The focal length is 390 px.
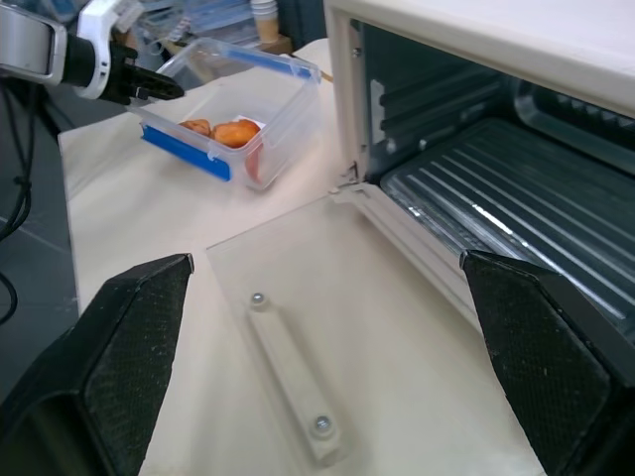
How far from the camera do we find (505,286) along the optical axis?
83mm

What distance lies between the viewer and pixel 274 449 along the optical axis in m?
0.24

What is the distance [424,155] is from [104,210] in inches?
13.58

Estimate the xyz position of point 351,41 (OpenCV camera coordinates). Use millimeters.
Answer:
(27, -132, 263)

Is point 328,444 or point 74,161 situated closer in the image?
point 328,444

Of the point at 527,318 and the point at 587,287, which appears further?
the point at 587,287

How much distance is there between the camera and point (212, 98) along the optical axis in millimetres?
563

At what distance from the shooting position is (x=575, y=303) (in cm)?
6.8

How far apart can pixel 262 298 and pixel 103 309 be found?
24.5 centimetres

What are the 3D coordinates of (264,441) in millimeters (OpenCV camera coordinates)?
(-30, 130, 246)

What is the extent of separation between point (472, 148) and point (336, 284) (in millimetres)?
170

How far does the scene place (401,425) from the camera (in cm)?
24.4

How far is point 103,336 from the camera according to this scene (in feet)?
0.21

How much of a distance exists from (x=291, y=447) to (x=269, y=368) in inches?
2.19

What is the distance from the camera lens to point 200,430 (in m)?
0.26

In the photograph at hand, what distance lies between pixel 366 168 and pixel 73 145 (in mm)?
441

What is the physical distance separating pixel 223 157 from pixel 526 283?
34.7 centimetres

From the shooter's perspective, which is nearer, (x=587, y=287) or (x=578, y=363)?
(x=578, y=363)

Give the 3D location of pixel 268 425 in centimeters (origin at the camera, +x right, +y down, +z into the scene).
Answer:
(-2.8, 12.3, 25.2)

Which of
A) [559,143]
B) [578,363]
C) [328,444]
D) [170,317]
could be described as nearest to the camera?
[578,363]

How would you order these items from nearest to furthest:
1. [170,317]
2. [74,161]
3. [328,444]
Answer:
1. [170,317]
2. [328,444]
3. [74,161]

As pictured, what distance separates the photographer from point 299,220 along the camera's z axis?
38.9cm

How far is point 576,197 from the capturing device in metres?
0.29
